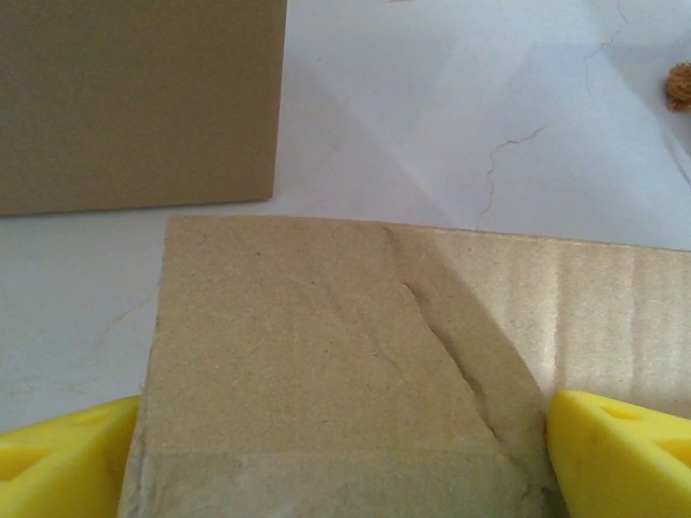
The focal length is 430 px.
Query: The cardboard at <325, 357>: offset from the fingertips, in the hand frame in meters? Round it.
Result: left 0.01m, up 0.02m, back 0.01m
